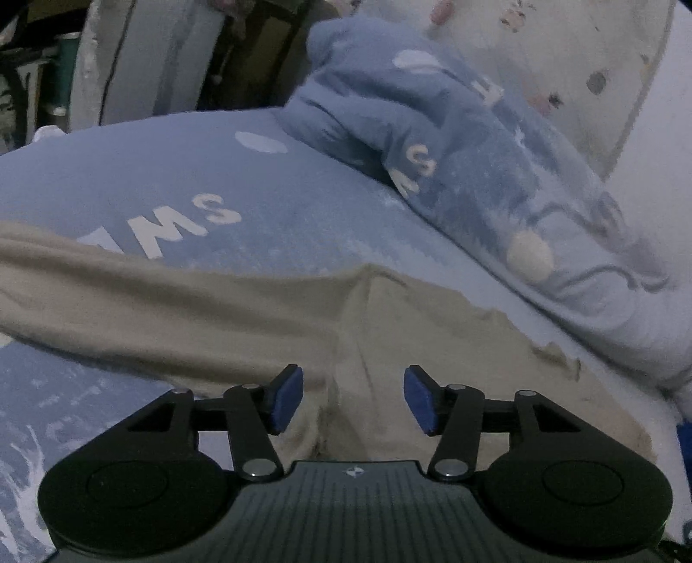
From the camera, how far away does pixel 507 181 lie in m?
0.441

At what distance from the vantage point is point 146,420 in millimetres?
72

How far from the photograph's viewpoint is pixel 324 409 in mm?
196

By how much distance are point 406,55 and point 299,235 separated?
436 millimetres

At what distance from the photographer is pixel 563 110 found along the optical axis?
0.751 metres

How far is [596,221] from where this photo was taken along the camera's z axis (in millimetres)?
555

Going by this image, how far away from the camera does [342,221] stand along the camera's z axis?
15.31 inches

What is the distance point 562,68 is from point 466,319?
97.8 centimetres

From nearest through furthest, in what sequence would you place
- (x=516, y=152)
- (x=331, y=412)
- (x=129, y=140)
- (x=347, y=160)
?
(x=331, y=412)
(x=129, y=140)
(x=516, y=152)
(x=347, y=160)

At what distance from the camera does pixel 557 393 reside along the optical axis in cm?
32.3

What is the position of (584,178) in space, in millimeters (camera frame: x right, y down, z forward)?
(499, -258, 548)

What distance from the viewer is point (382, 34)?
50.0 centimetres

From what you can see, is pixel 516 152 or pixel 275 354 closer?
pixel 275 354

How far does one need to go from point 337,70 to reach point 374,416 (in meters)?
0.618

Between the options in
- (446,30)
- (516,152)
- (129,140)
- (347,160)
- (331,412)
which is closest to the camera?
(331,412)

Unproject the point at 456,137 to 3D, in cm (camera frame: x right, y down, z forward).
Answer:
(15.6, -25.0, 45.2)

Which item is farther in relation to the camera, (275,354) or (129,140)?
(129,140)

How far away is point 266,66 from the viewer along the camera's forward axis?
2.764 ft

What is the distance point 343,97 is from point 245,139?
0.198 meters

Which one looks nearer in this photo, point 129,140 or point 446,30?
point 129,140

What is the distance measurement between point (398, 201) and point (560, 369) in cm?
35.8

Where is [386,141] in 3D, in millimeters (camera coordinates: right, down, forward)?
(47, -251, 484)

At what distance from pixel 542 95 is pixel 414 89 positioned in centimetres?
64.3
